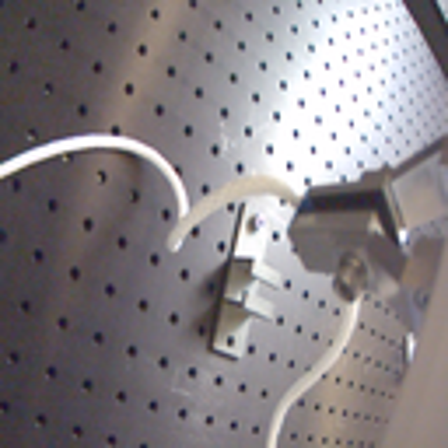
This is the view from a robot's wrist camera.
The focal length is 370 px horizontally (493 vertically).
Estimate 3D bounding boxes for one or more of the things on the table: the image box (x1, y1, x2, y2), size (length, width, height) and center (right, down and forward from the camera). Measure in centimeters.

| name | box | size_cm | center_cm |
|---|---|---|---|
| silver metal bracket | [214, 203, 284, 360] | [8.8, 3.1, 2.9] | [2.0, 3.4, 27.5] |

